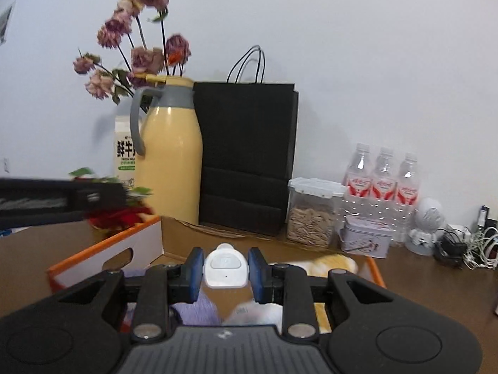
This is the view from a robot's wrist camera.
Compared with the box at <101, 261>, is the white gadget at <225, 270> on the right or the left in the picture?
right
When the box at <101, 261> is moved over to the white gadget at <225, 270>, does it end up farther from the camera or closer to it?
closer
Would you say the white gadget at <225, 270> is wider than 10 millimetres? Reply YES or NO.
YES
